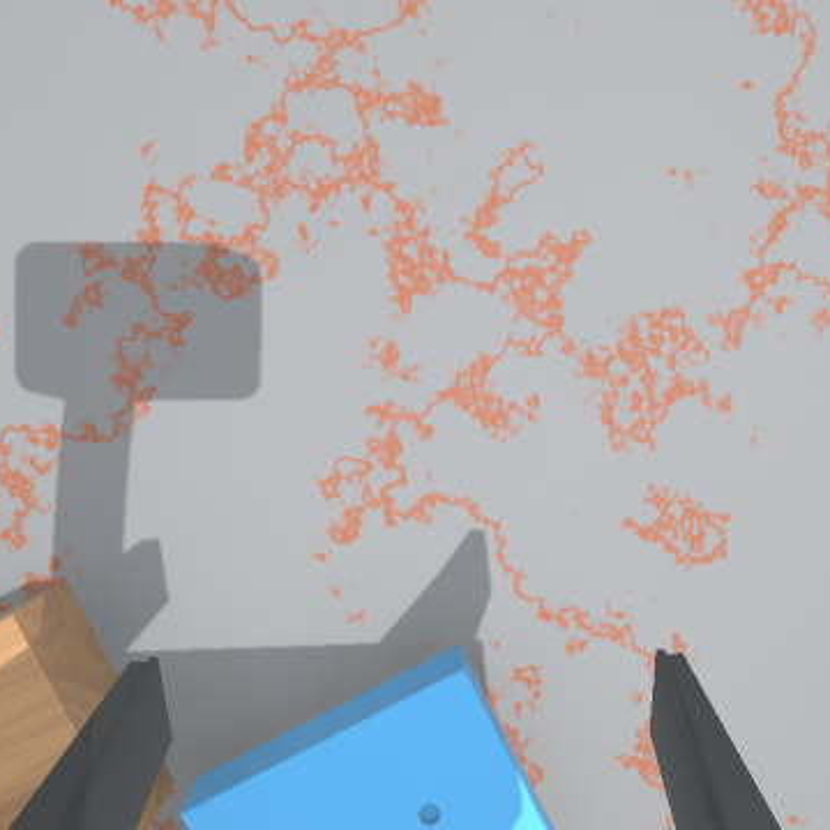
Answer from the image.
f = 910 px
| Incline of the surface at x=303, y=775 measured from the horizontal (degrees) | 0 |
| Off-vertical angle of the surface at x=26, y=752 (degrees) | 90 |
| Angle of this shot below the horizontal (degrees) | 87 |
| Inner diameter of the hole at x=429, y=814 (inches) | 0.2 |
